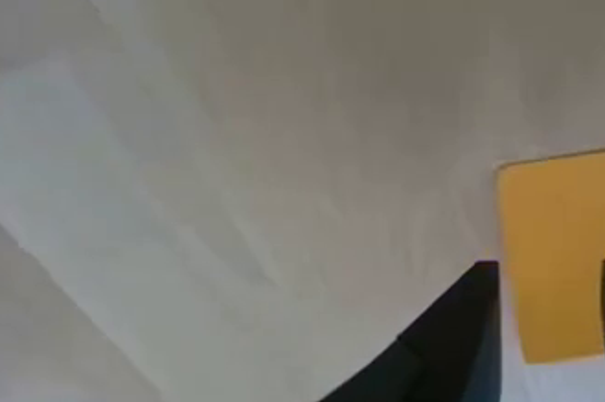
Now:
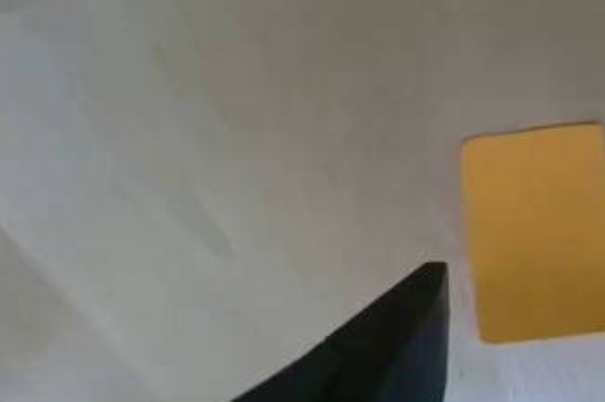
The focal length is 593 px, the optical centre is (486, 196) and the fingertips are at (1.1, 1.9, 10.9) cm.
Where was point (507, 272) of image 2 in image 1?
[550, 298]
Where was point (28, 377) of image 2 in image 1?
[39, 396]
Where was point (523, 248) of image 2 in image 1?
[563, 274]
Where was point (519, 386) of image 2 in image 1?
out of view
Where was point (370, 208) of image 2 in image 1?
[407, 237]
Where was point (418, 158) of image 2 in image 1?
[453, 188]
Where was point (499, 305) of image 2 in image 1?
[537, 327]
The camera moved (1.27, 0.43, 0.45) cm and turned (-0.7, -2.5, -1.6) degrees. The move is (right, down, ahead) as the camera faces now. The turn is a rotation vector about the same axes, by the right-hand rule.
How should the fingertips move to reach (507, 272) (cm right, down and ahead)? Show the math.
In image 1: (550, 298)
Lens distortion: small
Corrected for the turn = (550, 298) rotated by (0.7, 2.5, 1.6) degrees = (573, 293)
Disparity in x = 573 - 507 = 66 px
Pixels from centre = 573 - 486 = 87 px
Depth = (focal length * move right - pixels from centre * move ahead) / disparity = (593 * 1.27 - 87 * 0.45) / 66 = (753.11 - 39.15) / 66 = 713.96 / 66 = 10.8 cm
Right of the camera = (x - centre x) * depth / focal length = (507 - 486) * 10.8 / 593 = 0.4 cm
Down from the camera = (y - centre y) * depth / focal length = (272 - 196) * 10.8 / 593 = 1.4 cm
Offset = (right, down, depth) - fingertips = (0.4, 1.4, 10.8) - (1.1, 1.9, 10.9) = (-0.7, -0.5, -0.1) cm
Between the fingers? yes
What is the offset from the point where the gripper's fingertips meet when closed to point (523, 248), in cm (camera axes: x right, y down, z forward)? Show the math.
In image 1: (563, 274)
Lens distortion: small
Corrected for the turn = (563, 274) rotated by (0.7, 2.5, 1.6) degrees = (587, 270)
Disparity in x = 587 - 523 = 64 px
Pixels from centre = 587 - 486 = 101 px
Depth = (focal length * move right - pixels from centre * move ahead) / disparity = (593 * 1.27 - 101 * 0.45) / 64 = (753.11 - 45.45) / 64 = 707.66 / 64 = 11.1 cm
Right of the camera = (x - centre x) * depth / focal length = (523 - 486) * 11.1 / 593 = 0.7 cm
Down from the camera = (y - centre y) * depth / focal length = (248 - 196) * 11.1 / 593 = 1.0 cm
Offset = (right, down, depth) - fingertips = (0.7, 1.0, 11.1) - (1.1, 1.9, 10.9) = (-0.4, -0.9, 0.2) cm
Between the fingers? yes
